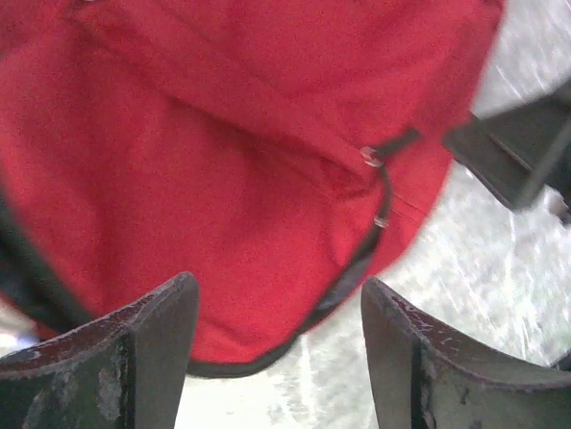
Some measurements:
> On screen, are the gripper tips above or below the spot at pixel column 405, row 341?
above
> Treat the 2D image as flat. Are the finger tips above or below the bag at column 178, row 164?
below
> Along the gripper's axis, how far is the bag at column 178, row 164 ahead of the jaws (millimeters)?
153
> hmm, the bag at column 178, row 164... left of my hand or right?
left
